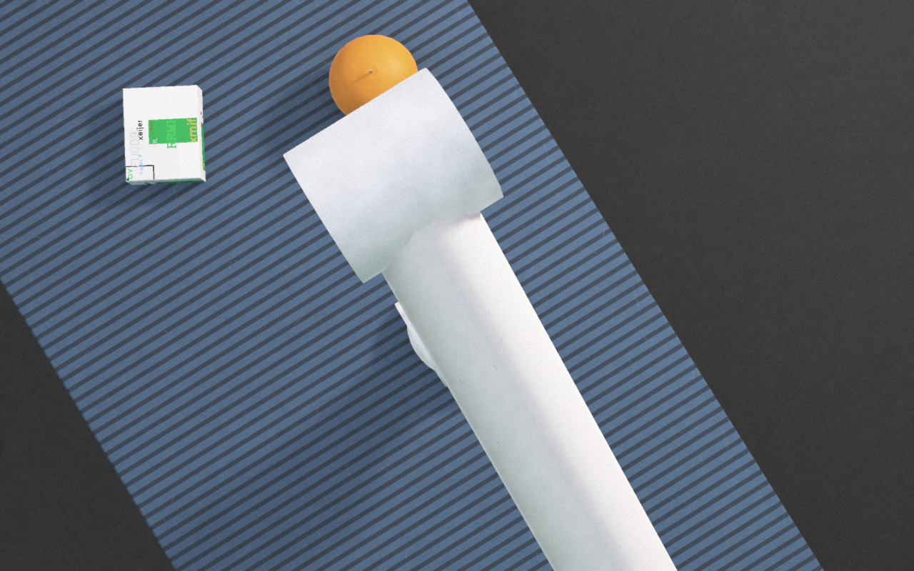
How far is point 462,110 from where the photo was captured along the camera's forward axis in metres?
1.33

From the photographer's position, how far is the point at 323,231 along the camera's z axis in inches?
52.36

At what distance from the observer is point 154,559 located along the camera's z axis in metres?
1.97

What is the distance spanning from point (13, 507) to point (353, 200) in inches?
56.20

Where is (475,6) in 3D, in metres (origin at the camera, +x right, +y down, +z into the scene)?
(0.027, -0.396, 2.004)

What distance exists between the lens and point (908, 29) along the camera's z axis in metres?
2.00

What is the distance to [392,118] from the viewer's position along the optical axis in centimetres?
71.6

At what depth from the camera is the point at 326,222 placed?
2.323 ft

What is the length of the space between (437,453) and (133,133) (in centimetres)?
41.0

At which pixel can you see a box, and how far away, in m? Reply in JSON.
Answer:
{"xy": [163, 135], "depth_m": 1.306}

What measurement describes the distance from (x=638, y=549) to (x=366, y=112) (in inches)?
11.27

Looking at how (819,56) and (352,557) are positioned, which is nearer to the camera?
(352,557)

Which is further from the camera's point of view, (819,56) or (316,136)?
(819,56)

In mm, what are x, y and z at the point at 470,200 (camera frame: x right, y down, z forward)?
(7, -44, 728)

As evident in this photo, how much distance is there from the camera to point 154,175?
1.30 metres

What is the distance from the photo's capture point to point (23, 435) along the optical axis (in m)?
1.98

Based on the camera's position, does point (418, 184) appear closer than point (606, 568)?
Yes

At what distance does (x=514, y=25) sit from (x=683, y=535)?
3.028ft
